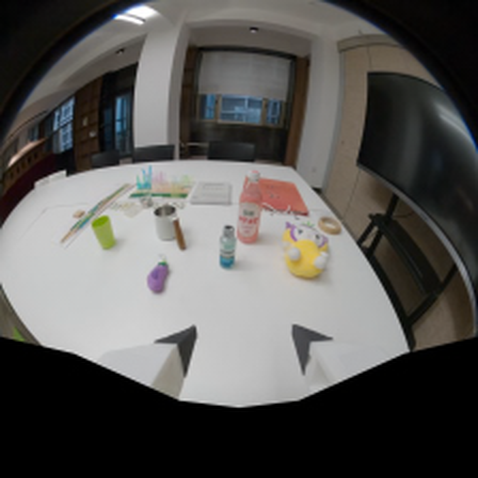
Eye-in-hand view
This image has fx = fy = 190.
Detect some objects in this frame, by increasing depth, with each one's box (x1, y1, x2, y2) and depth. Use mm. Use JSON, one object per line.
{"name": "purple eggplant toy", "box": [147, 260, 169, 292], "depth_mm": 414}
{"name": "small blue bottle", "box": [220, 226, 237, 269], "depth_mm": 434}
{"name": "green cup", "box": [92, 216, 115, 250], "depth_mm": 446}
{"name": "yellow plush toy", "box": [282, 222, 329, 277], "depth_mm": 462}
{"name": "pink bottle", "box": [237, 171, 262, 243], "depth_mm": 487}
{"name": "metal cup", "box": [154, 205, 177, 241], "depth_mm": 509}
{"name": "tape roll", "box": [318, 218, 341, 235], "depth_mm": 706}
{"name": "gray notebook", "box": [190, 181, 233, 205], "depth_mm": 825}
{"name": "red folder", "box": [258, 177, 309, 216], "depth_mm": 866}
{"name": "black chair", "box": [132, 145, 175, 162], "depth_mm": 1526}
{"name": "black chair", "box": [92, 149, 120, 169], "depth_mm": 1654}
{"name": "black chair", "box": [207, 141, 256, 162], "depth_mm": 1739}

